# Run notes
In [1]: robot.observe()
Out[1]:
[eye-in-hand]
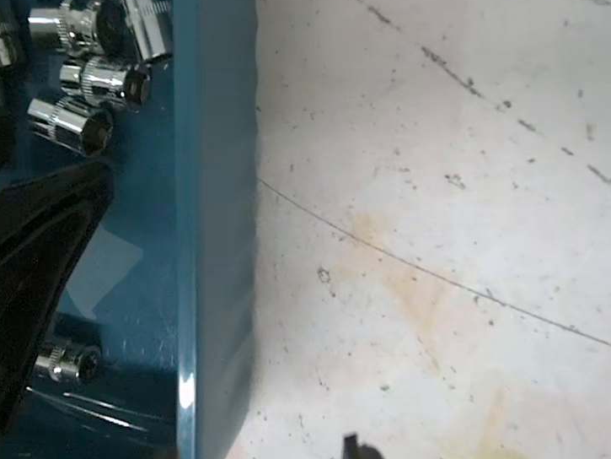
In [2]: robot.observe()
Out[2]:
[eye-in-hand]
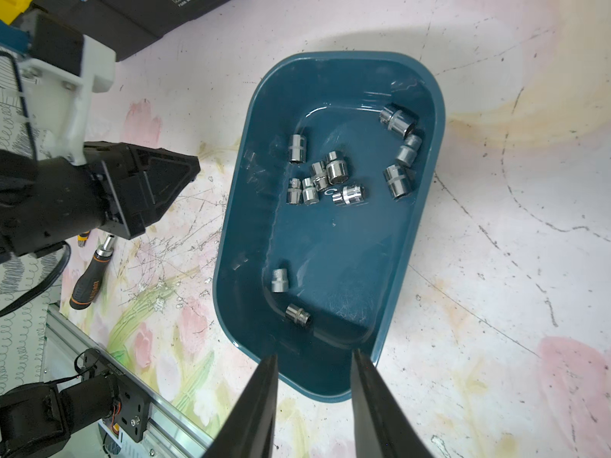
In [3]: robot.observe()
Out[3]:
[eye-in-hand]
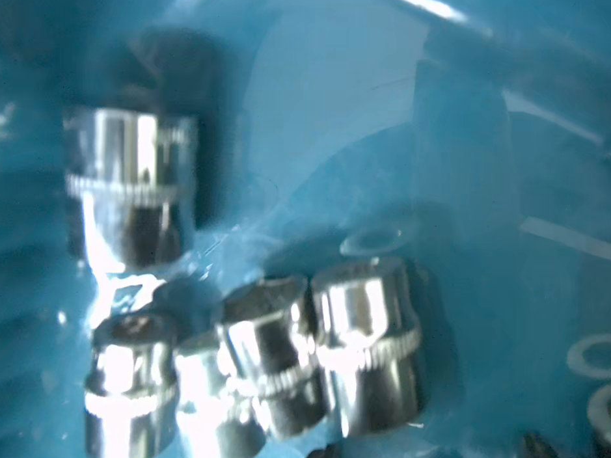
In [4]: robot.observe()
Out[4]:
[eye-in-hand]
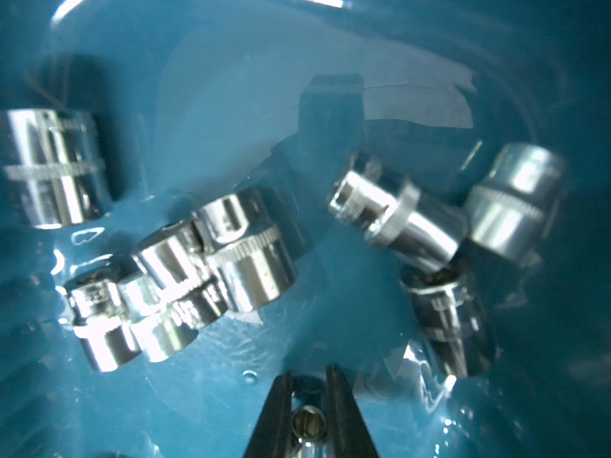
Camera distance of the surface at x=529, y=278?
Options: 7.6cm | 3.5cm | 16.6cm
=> 7.6cm
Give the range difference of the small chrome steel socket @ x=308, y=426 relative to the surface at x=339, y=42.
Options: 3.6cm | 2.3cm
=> 2.3cm
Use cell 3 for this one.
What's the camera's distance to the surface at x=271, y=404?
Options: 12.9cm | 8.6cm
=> 8.6cm
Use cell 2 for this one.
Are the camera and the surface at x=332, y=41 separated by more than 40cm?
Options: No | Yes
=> No
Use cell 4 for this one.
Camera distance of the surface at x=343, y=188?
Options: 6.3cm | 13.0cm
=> 6.3cm
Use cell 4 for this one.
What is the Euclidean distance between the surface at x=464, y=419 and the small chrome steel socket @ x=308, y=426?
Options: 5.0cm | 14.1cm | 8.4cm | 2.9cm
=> 5.0cm
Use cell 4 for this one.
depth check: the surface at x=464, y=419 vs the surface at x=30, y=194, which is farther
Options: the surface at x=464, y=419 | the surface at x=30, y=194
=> the surface at x=464, y=419
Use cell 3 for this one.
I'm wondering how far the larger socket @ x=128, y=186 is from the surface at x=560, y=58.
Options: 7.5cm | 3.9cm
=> 7.5cm
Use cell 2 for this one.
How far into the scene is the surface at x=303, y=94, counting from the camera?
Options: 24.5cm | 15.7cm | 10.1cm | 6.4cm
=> 24.5cm
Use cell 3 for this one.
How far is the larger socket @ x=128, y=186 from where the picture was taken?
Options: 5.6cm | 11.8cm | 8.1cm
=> 8.1cm
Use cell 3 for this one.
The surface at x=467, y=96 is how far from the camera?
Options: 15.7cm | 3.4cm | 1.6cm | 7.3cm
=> 7.3cm
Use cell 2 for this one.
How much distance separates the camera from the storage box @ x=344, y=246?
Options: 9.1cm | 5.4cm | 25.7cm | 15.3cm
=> 25.7cm
